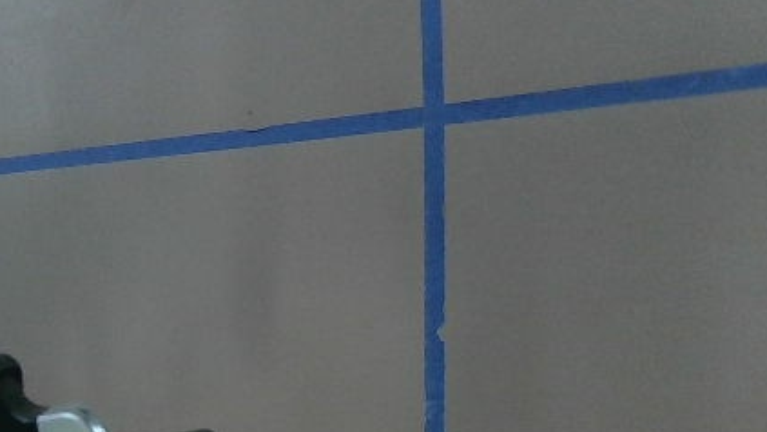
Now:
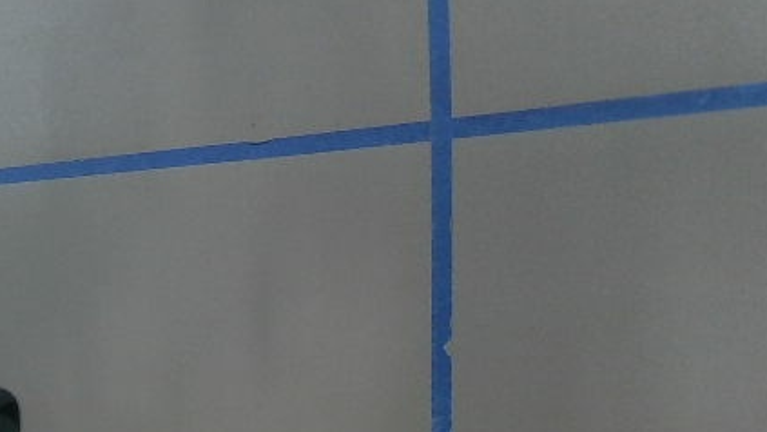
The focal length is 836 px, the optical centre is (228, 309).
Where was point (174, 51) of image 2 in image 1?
[173, 40]
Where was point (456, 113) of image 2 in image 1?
[448, 99]
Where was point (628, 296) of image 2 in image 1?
[617, 281]
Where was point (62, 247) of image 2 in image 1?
[67, 235]
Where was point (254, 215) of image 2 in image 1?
[252, 202]
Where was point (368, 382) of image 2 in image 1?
[363, 366]
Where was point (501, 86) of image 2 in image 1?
[492, 71]
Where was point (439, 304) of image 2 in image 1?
[432, 289]
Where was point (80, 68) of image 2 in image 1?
[82, 57]
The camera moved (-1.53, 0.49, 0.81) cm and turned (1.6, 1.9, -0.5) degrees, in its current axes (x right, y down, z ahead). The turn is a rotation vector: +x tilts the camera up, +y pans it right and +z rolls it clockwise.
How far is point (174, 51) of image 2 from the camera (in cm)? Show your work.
In image 1: (173, 40)
Lens distortion: small
Corrected for the turn = (173, 40) rotated by (-1.6, -1.9, 0.5) degrees = (148, 64)
Shift in x = 148 - 174 = -26 px
Pixels from centre = 148 - 228 = -80 px
Depth = (focal length × move right - pixels from centre × move ahead) / shift = (836 × (-1.53) - (-80) × 0.81) / (-26) = (-1279.08 - (-64.8)) / (-26) = -1214.28 / (-26) = 46.7 cm
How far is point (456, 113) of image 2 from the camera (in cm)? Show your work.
In image 1: (448, 99)
Lens distortion: small
Corrected for the turn = (448, 99) rotated by (-1.6, -1.9, 0.5) degrees = (419, 127)
Shift in x = 419 - 456 = -37 px
Pixels from centre = 419 - 228 = 191 px
Depth = (focal length × move right - pixels from centre × move ahead) / shift = (836 × (-1.53) - 191 × 0.81) / (-37) = (-1279.08 - 154.71) / (-37) = -1433.79 / (-37) = 38.8 cm
